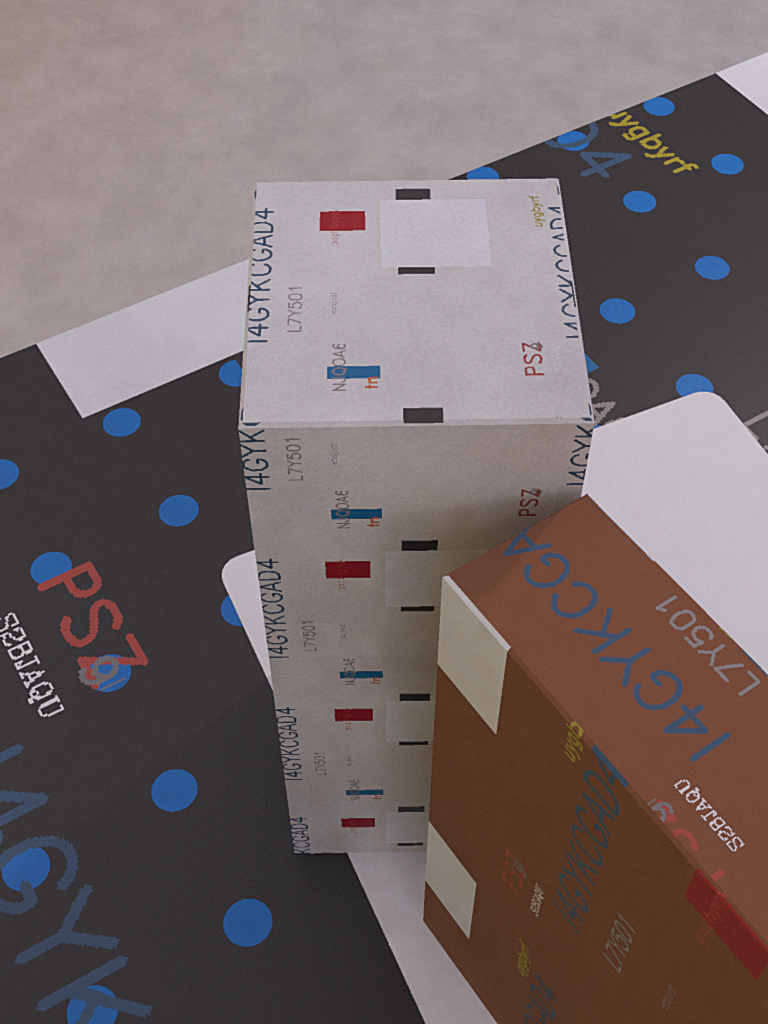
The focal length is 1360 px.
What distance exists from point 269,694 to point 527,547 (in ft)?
0.670

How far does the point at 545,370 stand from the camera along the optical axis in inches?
10.48

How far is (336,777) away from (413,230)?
0.159 meters

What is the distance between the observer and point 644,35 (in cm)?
195.8

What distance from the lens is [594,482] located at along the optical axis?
1.652ft

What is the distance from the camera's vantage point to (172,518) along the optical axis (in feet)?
1.621

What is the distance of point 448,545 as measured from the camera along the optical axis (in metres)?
0.289

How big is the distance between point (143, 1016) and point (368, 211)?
0.776 feet

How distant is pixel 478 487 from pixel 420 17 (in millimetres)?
1857

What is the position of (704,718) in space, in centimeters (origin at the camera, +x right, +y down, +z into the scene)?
(5.7, 3.7, 24.1)

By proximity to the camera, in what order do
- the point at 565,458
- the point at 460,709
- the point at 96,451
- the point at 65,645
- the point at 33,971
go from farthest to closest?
the point at 96,451, the point at 65,645, the point at 33,971, the point at 460,709, the point at 565,458

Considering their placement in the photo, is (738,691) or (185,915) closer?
(738,691)

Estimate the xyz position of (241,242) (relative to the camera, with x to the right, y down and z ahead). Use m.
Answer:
(-0.177, -0.335, 1.691)

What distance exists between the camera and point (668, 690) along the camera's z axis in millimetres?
245

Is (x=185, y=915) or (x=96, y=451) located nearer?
(x=185, y=915)

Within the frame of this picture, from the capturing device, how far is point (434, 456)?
26.6cm

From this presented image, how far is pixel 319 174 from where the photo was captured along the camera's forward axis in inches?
69.72
